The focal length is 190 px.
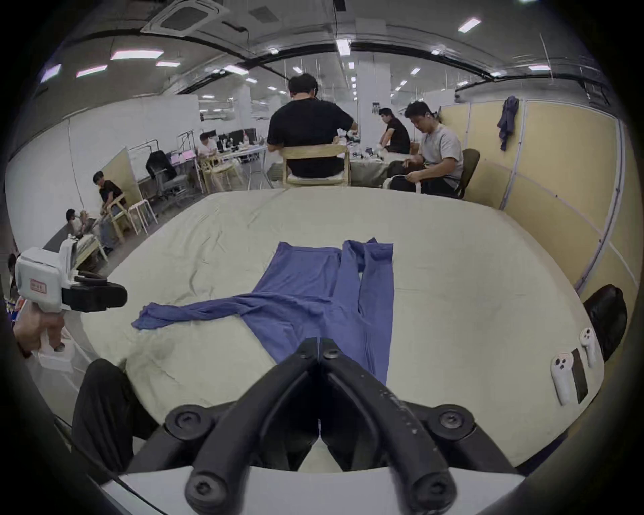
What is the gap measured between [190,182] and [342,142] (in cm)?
388.5

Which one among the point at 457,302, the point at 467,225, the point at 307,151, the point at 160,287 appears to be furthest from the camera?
the point at 307,151

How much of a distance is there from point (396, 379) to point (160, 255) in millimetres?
852

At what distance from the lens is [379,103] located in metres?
4.50

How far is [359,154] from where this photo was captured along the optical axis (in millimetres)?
1934

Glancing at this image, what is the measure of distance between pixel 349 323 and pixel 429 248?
0.37 meters

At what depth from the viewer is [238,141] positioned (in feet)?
17.15

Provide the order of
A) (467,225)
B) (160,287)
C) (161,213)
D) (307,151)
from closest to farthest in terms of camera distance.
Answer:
(160,287)
(467,225)
(307,151)
(161,213)

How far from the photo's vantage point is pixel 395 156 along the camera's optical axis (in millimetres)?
2165

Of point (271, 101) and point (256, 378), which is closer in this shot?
point (256, 378)

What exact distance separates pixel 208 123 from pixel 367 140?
18.466ft

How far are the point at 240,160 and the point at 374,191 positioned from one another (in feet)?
20.92

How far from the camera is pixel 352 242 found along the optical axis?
0.51 metres

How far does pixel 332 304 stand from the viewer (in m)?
0.37

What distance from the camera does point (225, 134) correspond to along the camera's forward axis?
501.5 centimetres

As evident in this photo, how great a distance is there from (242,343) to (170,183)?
137.50 inches

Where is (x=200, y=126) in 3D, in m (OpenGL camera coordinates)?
(-4.119, 4.436, -4.517)

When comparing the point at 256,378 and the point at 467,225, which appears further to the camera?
the point at 467,225

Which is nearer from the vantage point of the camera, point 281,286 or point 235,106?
point 281,286

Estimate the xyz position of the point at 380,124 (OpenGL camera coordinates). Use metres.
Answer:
(1.844, 4.242, -4.919)

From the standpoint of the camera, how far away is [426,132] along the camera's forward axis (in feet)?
3.89

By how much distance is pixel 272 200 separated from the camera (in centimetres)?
90.1

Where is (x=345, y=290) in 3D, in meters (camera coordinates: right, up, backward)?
(0.051, -0.071, -0.405)
